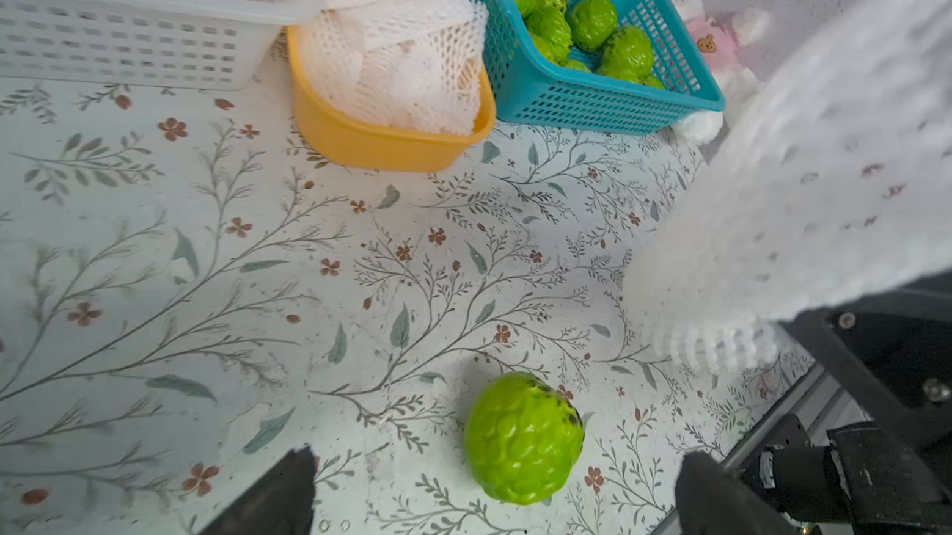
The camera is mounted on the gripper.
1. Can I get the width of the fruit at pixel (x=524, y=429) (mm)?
70 mm
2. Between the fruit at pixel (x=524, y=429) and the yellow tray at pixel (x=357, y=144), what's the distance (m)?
0.214 m
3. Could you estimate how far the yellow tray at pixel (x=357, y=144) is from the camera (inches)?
11.6 in
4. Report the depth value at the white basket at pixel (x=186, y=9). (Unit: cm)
20.3 cm
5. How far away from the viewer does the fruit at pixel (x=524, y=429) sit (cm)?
24.8 cm
